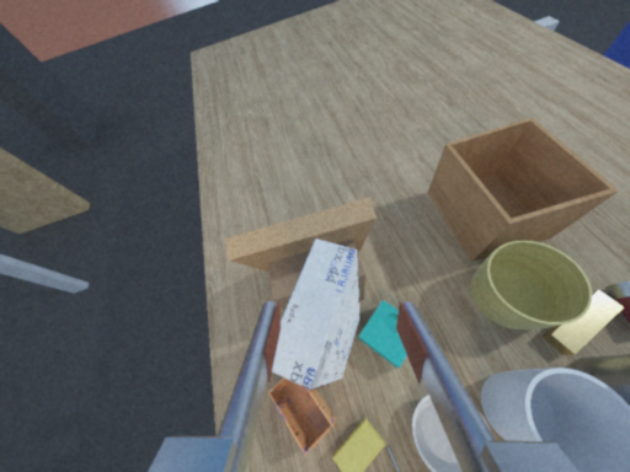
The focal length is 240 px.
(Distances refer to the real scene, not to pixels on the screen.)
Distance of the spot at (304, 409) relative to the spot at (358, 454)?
3.4 inches
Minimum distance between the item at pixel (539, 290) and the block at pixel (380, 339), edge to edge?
3.7 inches
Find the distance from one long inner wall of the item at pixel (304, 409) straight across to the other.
1.6 inches
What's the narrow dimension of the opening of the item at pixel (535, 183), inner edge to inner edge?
5.0 inches
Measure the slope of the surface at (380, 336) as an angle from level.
1 degree
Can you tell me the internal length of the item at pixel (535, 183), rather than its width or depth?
5.7 inches
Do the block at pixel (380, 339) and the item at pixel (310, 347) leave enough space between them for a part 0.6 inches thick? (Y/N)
N
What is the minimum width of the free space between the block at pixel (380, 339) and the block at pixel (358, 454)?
3.0 inches
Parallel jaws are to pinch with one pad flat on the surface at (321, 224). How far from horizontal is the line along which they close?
74 degrees
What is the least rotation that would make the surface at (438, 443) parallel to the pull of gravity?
90 degrees
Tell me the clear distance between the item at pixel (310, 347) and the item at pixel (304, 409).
0.9 inches
